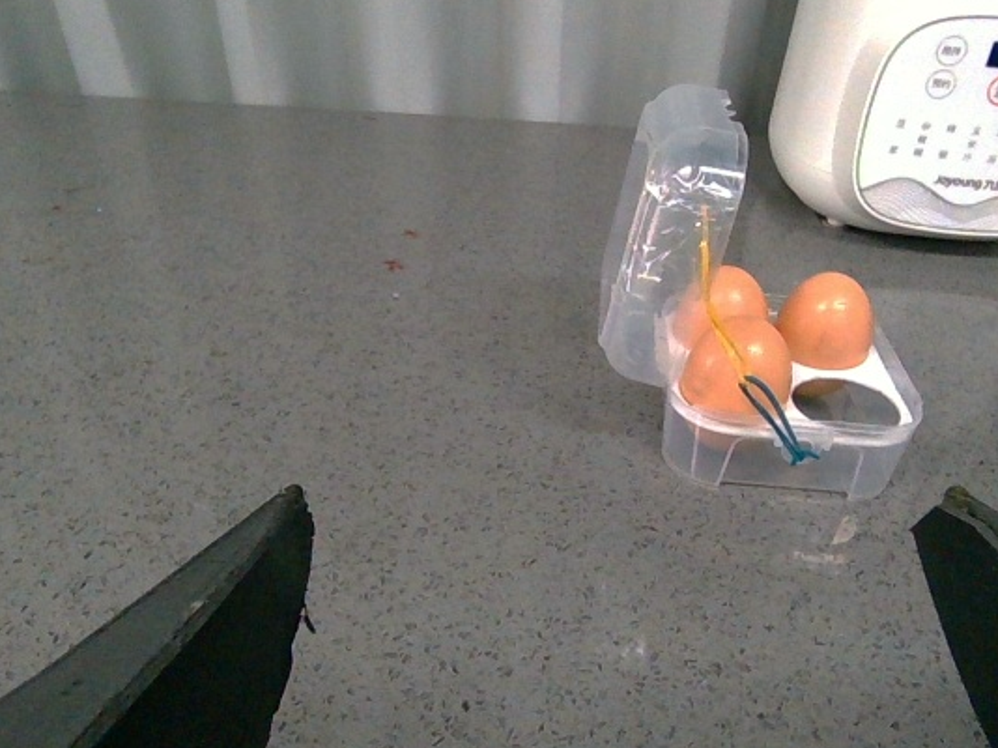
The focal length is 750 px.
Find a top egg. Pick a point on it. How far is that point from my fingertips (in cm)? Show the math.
Where the fingertips would meet: at (613, 515), depth ≈ 10.2 cm
Top egg: at (825, 318), depth ≈ 31.0 cm
Ahead = object depth - fingertip depth = 31.0 - 10.2 = 20.8 cm
Right of the fingertips ≈ 10.6 cm
Down from the fingertips ≈ -3.8 cm
Distance = sqrt(ahead^2 + right^2 + down^2) = sqrt(20.8^2 + 10.6^2 + (-3.8)^2) = 23.7 cm
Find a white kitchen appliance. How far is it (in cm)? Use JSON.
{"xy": [957, 85], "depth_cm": 44.1}
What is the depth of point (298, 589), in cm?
9.5
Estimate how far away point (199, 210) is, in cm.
51.7
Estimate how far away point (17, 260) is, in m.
0.441
